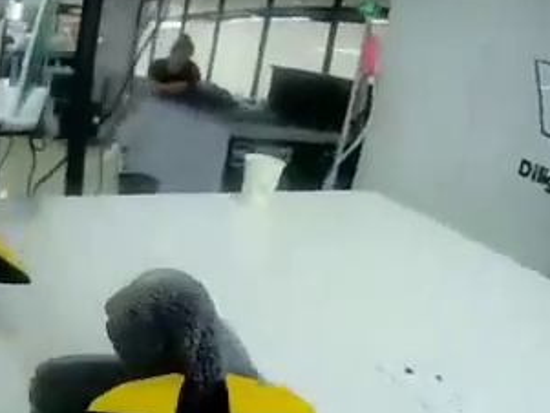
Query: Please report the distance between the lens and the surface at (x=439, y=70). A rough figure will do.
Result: approximately 234 centimeters
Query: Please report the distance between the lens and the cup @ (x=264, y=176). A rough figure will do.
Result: approximately 67 centimeters
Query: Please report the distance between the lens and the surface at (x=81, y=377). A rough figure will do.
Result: approximately 21 centimeters
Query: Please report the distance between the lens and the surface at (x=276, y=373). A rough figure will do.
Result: approximately 30 centimeters
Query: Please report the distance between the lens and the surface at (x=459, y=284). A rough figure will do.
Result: approximately 58 centimeters
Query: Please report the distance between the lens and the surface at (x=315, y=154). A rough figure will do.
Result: approximately 274 centimeters
